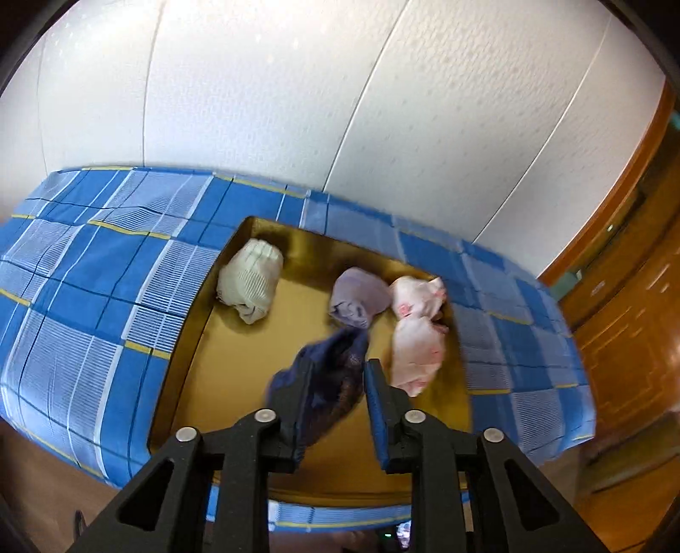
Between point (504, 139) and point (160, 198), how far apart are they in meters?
0.638

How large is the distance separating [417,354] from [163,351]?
25.7cm

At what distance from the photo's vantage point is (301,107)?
0.350 m

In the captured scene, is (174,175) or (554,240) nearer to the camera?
(174,175)

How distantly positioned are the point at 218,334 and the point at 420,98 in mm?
467

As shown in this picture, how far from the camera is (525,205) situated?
0.494m

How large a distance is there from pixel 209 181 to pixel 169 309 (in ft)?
0.822

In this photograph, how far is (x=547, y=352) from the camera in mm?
431

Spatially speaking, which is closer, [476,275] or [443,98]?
[443,98]

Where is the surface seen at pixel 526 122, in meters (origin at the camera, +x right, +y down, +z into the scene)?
(0.381, -0.349, 0.335)

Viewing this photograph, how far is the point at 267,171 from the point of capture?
0.443 metres

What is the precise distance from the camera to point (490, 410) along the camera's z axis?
0.969 ft

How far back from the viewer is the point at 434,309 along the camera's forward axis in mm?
312

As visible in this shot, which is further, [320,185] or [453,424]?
[320,185]

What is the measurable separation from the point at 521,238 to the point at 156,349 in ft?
2.641

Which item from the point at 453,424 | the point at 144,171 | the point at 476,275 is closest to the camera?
the point at 453,424

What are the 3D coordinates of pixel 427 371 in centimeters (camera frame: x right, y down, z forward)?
(9.0, 7.6, 24.4)

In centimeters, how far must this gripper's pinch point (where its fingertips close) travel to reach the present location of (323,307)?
18.5

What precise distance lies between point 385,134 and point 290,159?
178mm

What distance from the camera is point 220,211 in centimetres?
35.1

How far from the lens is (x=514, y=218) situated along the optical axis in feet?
1.734

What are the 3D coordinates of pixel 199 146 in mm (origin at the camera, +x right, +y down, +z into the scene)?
(-258, -277, 378)

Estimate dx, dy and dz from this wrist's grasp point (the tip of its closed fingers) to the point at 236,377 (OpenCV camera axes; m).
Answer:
(-0.097, 0.044, 0.098)

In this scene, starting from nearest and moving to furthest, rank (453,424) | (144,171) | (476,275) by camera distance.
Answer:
1. (453,424)
2. (144,171)
3. (476,275)

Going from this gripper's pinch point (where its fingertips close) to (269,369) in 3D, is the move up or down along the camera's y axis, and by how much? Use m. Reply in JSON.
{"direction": "down", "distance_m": 0.039}

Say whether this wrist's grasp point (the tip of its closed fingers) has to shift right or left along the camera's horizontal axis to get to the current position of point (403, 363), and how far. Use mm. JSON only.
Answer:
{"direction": "right", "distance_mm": 68}

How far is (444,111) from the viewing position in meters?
0.350
